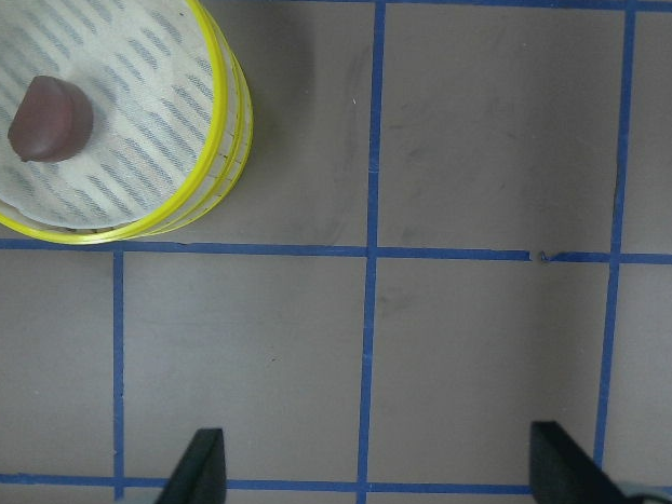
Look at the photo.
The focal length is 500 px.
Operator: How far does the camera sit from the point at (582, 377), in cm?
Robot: 49.6
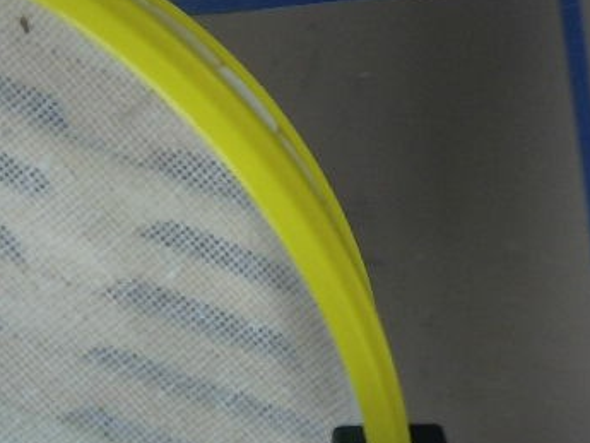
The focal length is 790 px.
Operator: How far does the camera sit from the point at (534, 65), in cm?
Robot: 35.6
